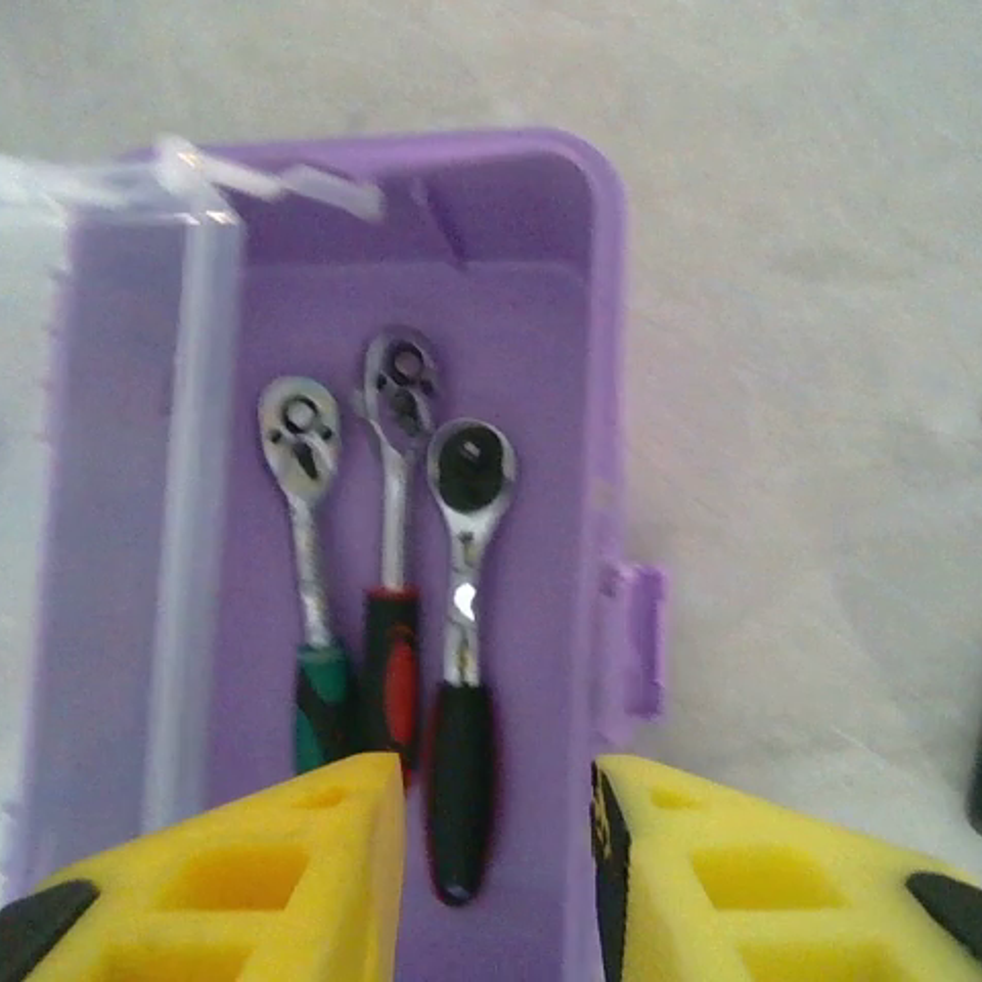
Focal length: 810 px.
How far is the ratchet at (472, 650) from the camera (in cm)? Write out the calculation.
Physical size ≈ 14.8 cm
Endpoints: (472, 420), (472, 897)
Apparent size = 897 − 420 = 477 px
Distance = focal length × physical size / apparent size = 810 × 14.8 / 477 = 25.1 cm
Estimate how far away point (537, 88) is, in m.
0.280
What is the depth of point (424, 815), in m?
0.252
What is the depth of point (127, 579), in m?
0.220
